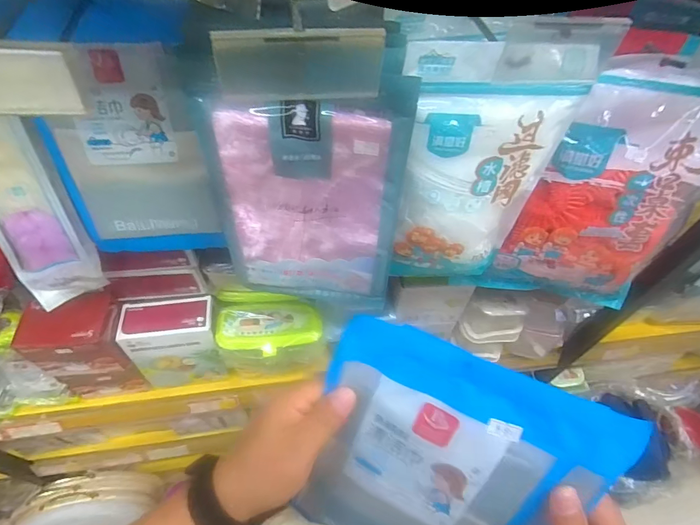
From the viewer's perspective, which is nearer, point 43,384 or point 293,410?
point 293,410

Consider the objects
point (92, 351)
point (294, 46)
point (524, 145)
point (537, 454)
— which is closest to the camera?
point (294, 46)

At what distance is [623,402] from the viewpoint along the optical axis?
1.026 m

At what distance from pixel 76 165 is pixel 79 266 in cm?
14.5

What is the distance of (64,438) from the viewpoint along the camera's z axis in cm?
92.6

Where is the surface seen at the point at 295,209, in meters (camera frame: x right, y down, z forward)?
(-0.055, -0.054, 0.411)

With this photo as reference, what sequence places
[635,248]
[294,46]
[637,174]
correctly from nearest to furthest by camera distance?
1. [294,46]
2. [637,174]
3. [635,248]

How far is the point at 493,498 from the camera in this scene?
28.8 centimetres

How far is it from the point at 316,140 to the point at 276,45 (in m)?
0.115

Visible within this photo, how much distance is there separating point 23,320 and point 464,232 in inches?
24.97

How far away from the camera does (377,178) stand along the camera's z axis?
371 millimetres

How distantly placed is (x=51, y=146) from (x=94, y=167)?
4.3 cm

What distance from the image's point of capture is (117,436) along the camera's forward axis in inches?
38.48

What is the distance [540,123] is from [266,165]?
248 mm

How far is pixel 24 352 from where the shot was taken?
0.584 metres

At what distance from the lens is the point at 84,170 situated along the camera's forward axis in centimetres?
45.7

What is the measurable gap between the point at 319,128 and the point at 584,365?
0.980 m

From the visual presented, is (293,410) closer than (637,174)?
Yes

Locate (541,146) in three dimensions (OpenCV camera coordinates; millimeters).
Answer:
(178, -108, 377)

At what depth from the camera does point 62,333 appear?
61.1cm

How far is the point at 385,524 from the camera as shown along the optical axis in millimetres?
358

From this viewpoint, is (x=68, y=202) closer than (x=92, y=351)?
Yes

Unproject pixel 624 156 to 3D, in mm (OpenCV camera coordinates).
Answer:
(277, -107, 409)
